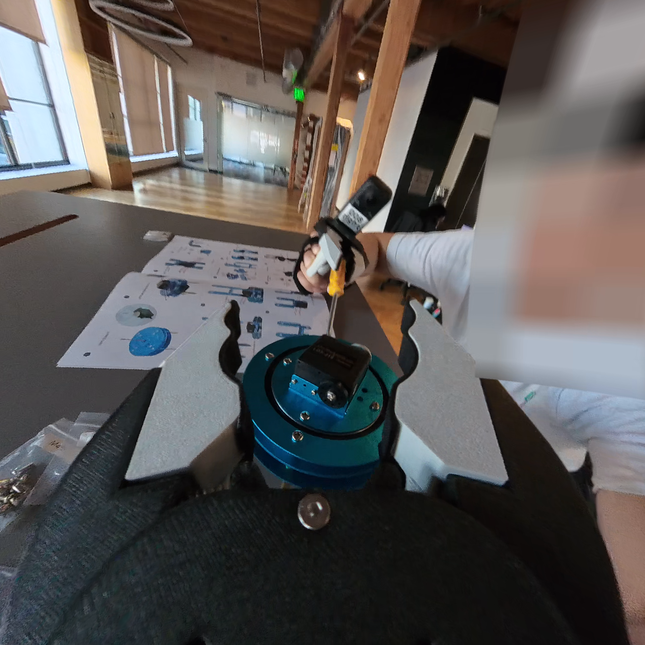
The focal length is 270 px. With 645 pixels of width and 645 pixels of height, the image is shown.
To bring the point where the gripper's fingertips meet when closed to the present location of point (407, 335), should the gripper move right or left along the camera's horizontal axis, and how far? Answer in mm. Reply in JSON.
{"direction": "right", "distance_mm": 33}

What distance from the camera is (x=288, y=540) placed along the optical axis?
46mm

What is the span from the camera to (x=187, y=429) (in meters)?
0.069

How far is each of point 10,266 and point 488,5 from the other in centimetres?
542.3

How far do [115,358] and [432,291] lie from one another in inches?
19.43

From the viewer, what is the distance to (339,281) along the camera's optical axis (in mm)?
298

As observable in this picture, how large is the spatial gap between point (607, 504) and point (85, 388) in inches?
18.04

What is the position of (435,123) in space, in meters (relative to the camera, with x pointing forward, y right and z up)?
(4.366, 1.824, 3.211)

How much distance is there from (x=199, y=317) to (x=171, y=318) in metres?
0.031

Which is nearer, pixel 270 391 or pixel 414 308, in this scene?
pixel 414 308

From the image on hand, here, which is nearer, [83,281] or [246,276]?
[83,281]

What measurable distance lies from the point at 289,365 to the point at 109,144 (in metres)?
7.002

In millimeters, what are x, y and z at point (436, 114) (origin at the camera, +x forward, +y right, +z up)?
(4299, 1812, 3311)

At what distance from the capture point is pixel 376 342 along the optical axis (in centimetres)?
39.4

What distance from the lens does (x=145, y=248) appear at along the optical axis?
50.4cm

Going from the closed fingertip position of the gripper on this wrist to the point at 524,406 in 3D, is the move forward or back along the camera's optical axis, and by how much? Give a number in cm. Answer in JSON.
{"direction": "forward", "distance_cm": 15.9}

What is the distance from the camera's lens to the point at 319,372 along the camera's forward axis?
0.168 m

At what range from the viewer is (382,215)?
498.0cm

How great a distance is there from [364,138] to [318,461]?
107.70 inches

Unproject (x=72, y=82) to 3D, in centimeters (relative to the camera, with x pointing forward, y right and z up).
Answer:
(436.1, -403.6, 386.8)

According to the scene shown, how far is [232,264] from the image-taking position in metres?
0.518

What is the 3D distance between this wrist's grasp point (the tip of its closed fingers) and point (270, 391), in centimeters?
7.6

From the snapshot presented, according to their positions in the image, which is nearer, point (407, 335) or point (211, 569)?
point (211, 569)

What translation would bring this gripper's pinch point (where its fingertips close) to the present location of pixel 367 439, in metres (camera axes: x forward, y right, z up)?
(0.010, 0.027, -0.084)

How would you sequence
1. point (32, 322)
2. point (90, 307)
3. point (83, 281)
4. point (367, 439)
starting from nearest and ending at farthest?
point (367, 439), point (32, 322), point (90, 307), point (83, 281)

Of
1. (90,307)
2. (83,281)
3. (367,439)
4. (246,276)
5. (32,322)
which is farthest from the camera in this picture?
(246,276)

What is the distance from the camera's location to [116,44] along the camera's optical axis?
16.219 ft
